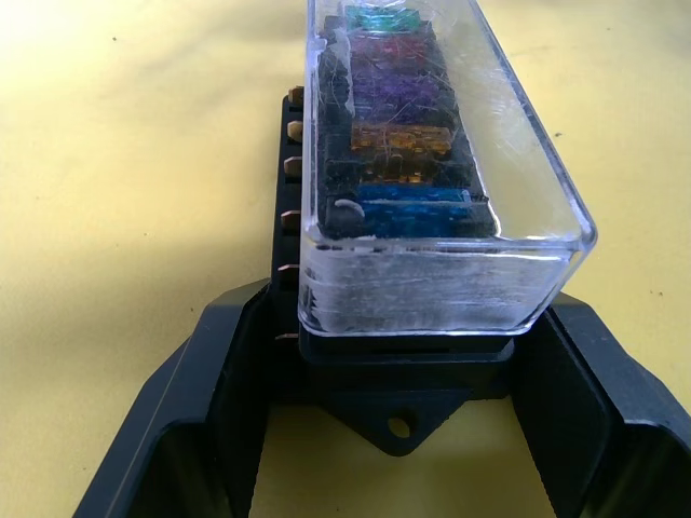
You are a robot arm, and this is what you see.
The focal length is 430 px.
Question: Could you tell me how far apart the spot at (327, 442) and the spot at (317, 373) really are in cm?
Answer: about 2.2 centimeters

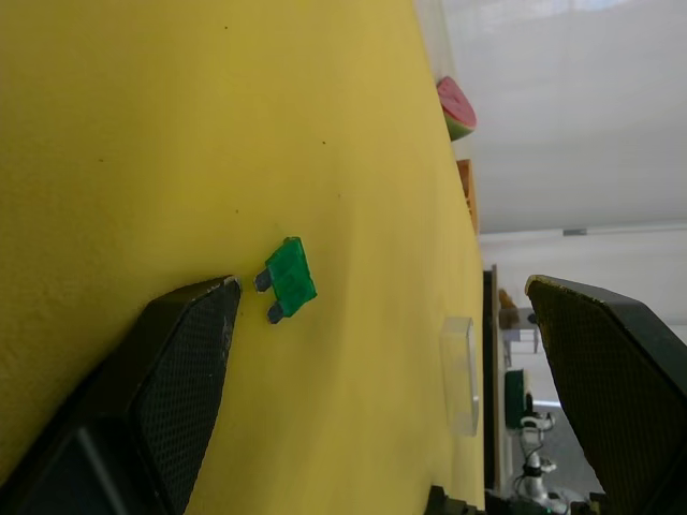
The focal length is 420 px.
Question: Could you tell me how far apart the spot at (274, 378) and the spot at (23, 199) really are in cm?
Answer: about 7.2 centimeters

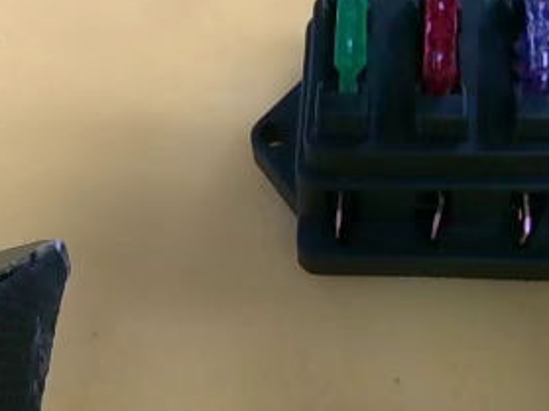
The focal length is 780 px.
Question: Could you tell me how far apart the spot at (394, 91) and the spot at (363, 0) really are in cm?
Answer: about 1.6 centimeters

